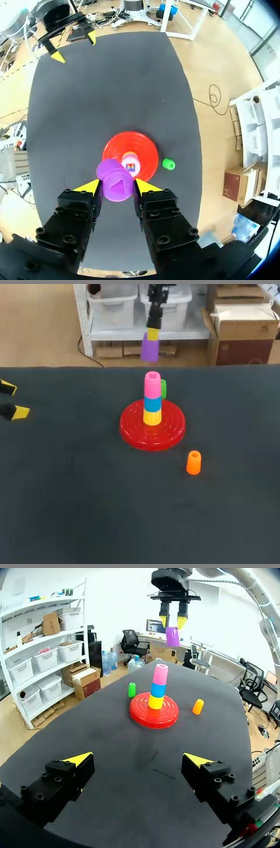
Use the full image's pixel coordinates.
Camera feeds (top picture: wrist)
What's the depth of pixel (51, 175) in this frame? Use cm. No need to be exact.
Looking through the camera, pixel (51, 175) is about 37cm away.
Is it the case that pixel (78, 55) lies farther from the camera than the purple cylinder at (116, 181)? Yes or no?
Yes.
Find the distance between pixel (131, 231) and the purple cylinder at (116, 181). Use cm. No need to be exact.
Straight-line distance, pixel (131, 231) to the purple cylinder at (116, 181): 40cm.
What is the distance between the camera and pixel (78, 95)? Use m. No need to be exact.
The distance between the lens and pixel (78, 95) is 0.39m.
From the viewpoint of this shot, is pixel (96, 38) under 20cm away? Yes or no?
No.
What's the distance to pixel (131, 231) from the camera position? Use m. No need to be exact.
From the viewpoint of this photo, pixel (131, 231) is 0.37m away.
